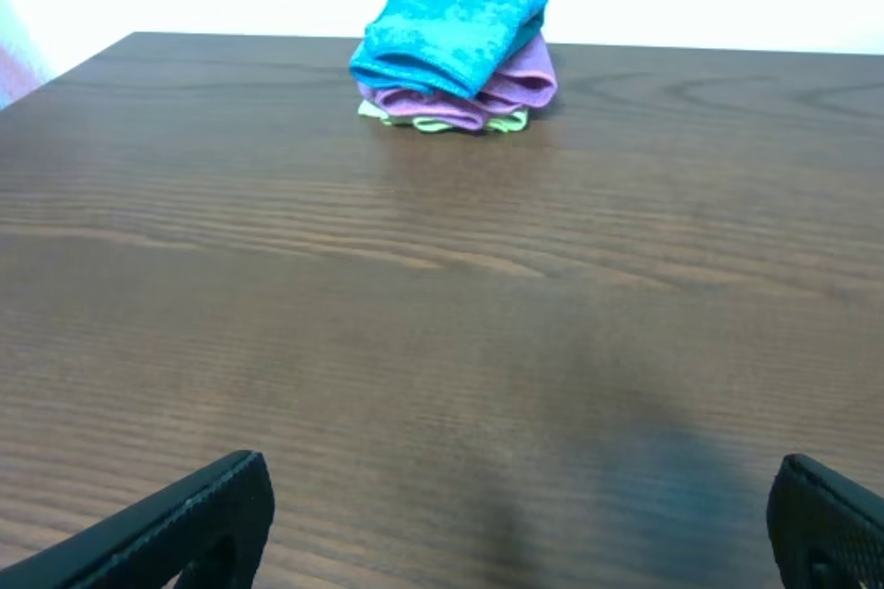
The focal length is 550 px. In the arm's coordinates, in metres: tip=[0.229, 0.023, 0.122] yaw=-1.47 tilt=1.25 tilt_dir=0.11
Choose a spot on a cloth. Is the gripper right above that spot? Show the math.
Cloth: at (447, 30)
Where the gripper would land: below the picture
Gap right in the picture: about -0.052 m
Gap up in the picture: about 0.367 m
Picture right, in the arm's axes = (cos(yaw), sin(yaw)) = (cos(-1.47), sin(-1.47)) = (0.101, -0.995)
Picture up, in the arm's axes = (-sin(yaw), cos(yaw)) = (0.995, 0.101)
Move = gap right * picture right + gap up * picture up = -0.052 * (0.101, -0.995) + 0.367 * (0.995, 0.101) = (0.360, 0.089) m
New position = tip + move = (0.229, 0.023) + (0.360, 0.089) = (0.589, 0.112) m
Distance to move = sqrt(0.360^2 + 0.089^2) = 0.371 m
Lined up (within 0.02 m)? 0.371 >= 0.02, so no
